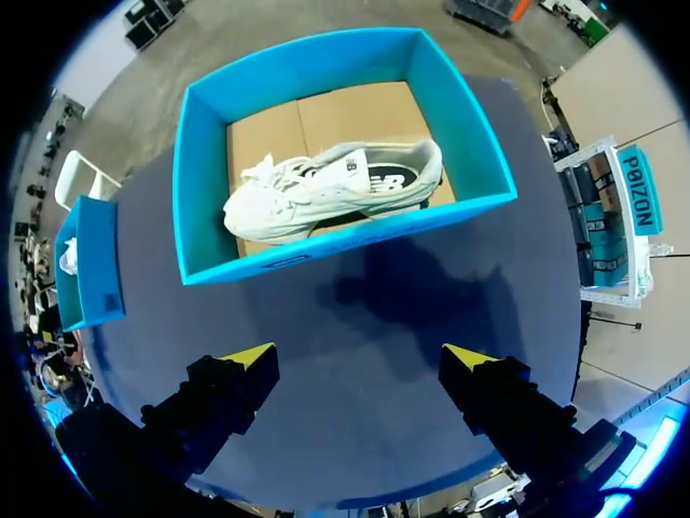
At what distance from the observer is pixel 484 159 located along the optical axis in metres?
0.223

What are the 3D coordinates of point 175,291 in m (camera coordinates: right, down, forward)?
(-0.350, 0.050, 0.323)

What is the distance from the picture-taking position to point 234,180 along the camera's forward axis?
1.051ft

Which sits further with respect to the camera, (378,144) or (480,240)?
(480,240)

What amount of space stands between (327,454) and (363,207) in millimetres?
451

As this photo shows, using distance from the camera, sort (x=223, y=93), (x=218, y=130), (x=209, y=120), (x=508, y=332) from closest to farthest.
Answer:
1. (x=223, y=93)
2. (x=209, y=120)
3. (x=218, y=130)
4. (x=508, y=332)

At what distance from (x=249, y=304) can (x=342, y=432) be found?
0.916 ft

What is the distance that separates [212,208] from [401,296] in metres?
0.305

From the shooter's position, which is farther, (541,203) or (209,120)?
(541,203)

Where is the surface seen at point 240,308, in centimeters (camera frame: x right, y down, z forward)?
(-19.2, 6.9, 32.6)

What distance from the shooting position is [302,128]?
32.4cm

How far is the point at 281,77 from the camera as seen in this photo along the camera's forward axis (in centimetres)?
25.3

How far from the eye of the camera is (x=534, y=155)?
33.9 cm

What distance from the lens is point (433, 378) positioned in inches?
13.13

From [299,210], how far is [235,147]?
226 mm

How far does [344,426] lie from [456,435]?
0.231m

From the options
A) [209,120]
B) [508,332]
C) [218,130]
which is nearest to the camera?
[209,120]

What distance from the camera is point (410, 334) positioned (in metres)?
0.332

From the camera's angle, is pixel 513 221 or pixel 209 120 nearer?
pixel 209 120

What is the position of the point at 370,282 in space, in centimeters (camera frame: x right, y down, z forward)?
(1.5, 2.5, 33.1)

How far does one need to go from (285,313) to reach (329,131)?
0.987ft

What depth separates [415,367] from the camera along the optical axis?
1.092 ft

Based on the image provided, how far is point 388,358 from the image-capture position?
33.2 cm
